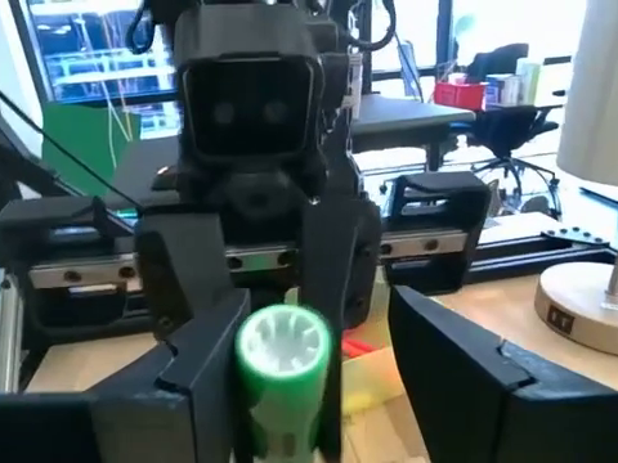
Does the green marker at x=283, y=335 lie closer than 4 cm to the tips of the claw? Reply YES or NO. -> YES
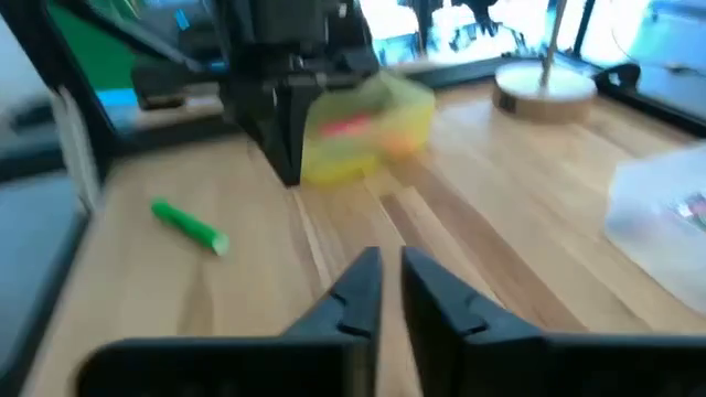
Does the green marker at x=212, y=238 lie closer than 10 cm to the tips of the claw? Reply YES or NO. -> NO
